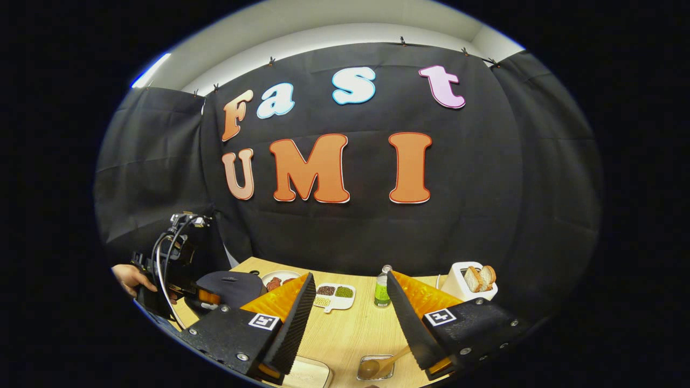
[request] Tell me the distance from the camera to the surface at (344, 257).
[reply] 747 millimetres
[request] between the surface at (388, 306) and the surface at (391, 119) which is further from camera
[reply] the surface at (391, 119)
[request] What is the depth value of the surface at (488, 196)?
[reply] 552 millimetres
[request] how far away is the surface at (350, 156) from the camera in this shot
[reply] 657 millimetres
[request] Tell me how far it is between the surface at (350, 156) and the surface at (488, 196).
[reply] 627 millimetres
